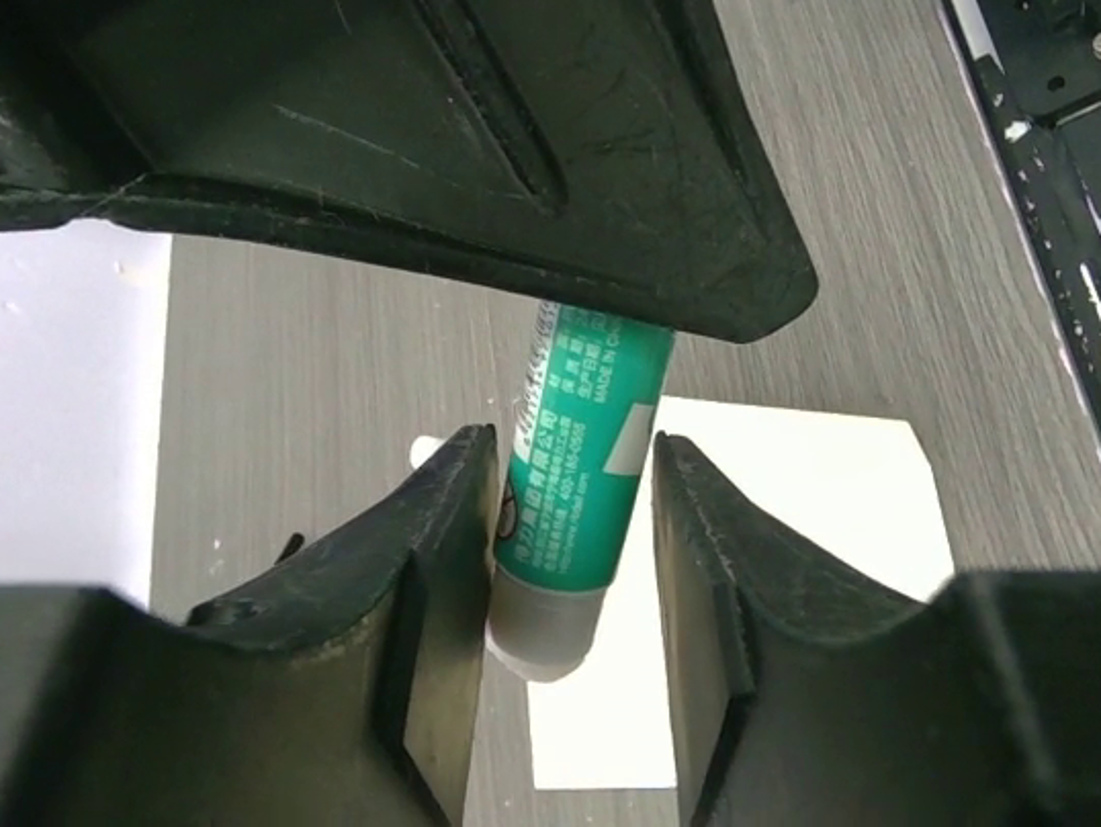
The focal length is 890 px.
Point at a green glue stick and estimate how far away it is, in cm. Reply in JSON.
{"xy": [602, 355], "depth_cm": 11.5}
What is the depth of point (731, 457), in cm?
39.0
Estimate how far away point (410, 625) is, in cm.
7.6
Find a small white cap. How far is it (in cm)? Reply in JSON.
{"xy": [541, 621], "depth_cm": 12.6}
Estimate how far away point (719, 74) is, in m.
0.096
